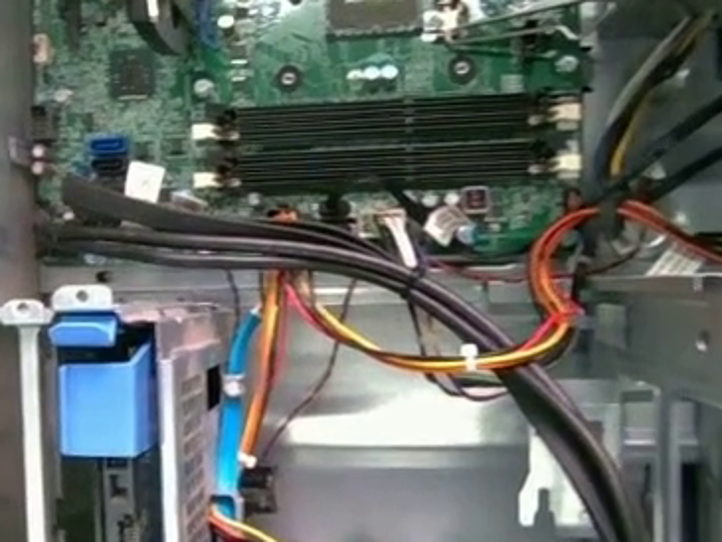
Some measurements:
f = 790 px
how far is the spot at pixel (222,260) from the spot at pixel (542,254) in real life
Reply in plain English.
Straight-line distance, the spot at pixel (542,254) to the spot at pixel (222,260): 12.7cm.
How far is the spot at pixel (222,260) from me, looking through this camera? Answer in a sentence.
Looking through the camera, the spot at pixel (222,260) is about 28.3cm away.
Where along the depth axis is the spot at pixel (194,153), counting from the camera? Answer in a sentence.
From where the picture was taken, the spot at pixel (194,153) is about 35.4cm away.
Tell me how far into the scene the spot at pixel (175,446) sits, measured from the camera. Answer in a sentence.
The distance between the lens and the spot at pixel (175,446) is 22.3cm.
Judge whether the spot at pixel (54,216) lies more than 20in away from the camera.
no
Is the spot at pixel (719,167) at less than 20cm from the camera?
no
